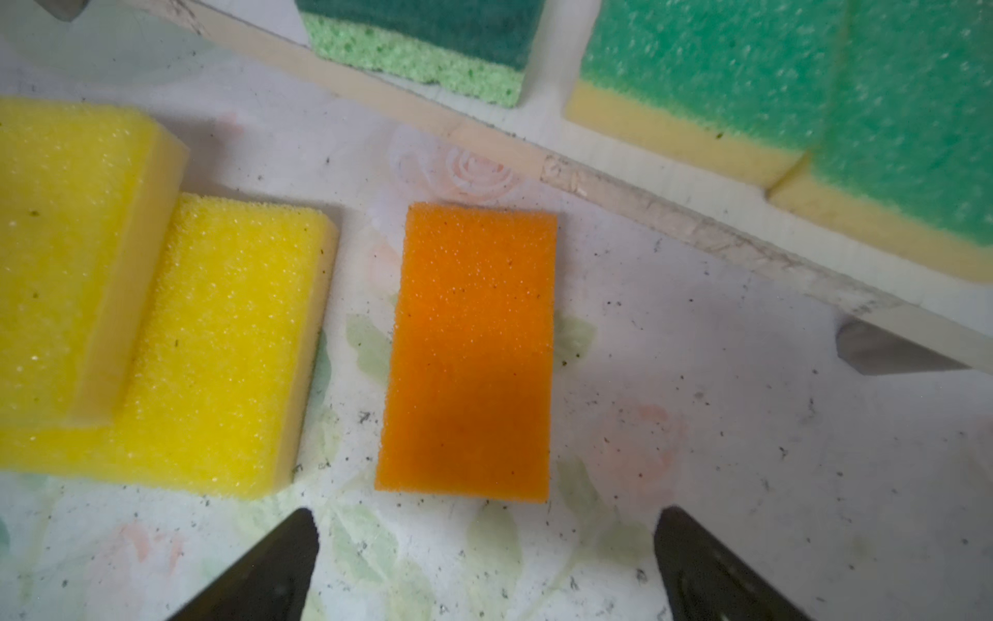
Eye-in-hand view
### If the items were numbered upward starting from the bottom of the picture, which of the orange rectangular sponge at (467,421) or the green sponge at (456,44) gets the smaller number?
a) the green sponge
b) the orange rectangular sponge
b)

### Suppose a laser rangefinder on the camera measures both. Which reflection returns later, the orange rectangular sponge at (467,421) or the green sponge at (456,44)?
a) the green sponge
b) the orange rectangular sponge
b)

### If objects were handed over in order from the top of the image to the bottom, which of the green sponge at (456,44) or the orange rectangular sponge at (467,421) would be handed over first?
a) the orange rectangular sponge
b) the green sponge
b)

